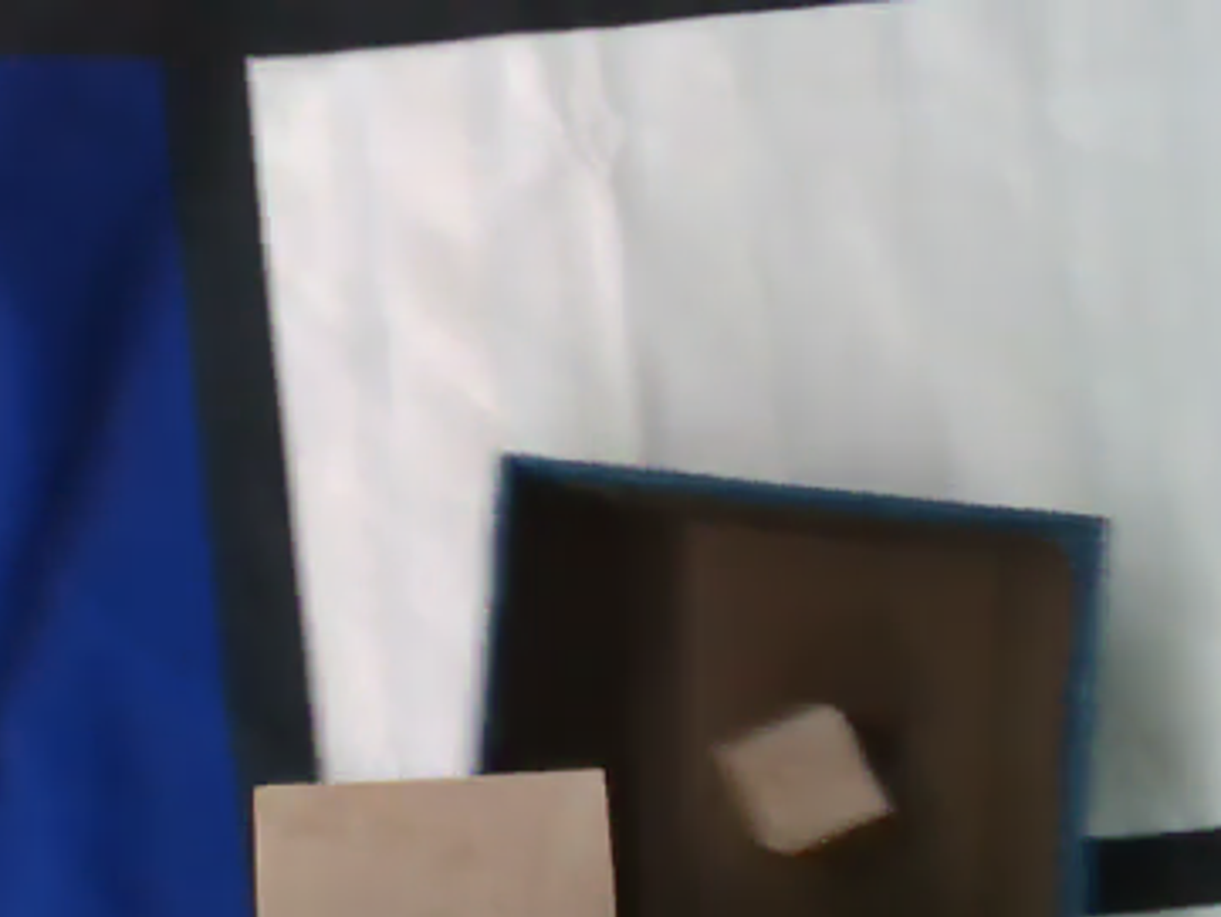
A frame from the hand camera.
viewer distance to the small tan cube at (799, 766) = 40.0cm.
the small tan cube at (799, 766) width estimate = 3.3cm.
